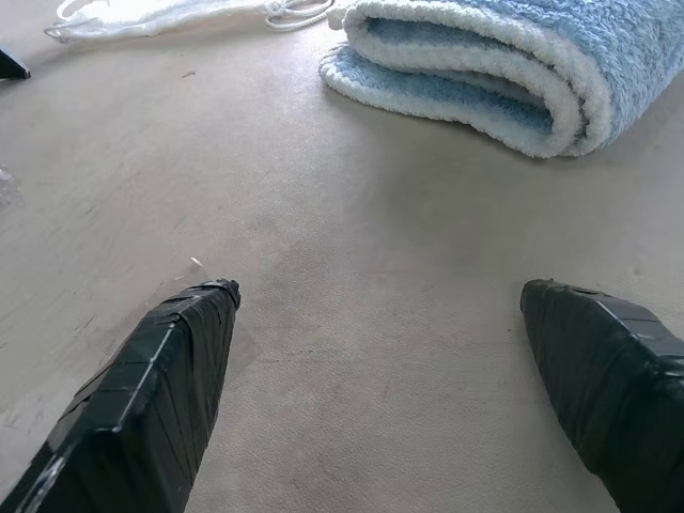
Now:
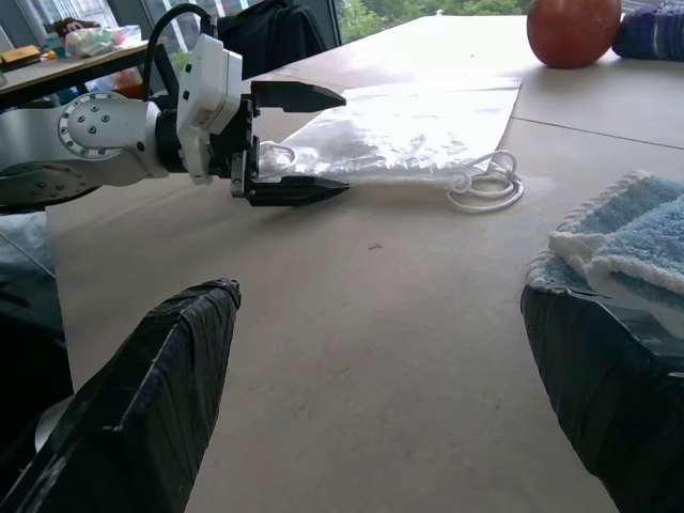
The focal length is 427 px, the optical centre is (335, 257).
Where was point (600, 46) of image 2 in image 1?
out of view
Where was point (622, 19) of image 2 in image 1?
out of view
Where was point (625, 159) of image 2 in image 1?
out of view
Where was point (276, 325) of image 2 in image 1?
[77, 154]
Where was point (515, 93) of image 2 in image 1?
out of view
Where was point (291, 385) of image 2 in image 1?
[82, 196]
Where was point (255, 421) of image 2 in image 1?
[42, 230]
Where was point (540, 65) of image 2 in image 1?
out of view
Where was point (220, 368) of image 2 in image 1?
on the gripper
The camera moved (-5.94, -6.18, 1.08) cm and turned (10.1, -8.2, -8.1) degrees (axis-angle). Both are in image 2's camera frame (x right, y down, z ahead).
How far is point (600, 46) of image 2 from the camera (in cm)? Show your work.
In image 1: out of view, so can't triangulate
Depth by eye: about 43.0 cm
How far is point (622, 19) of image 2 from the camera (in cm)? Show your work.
In image 1: out of view, so can't triangulate
Depth by eye: about 43.6 cm
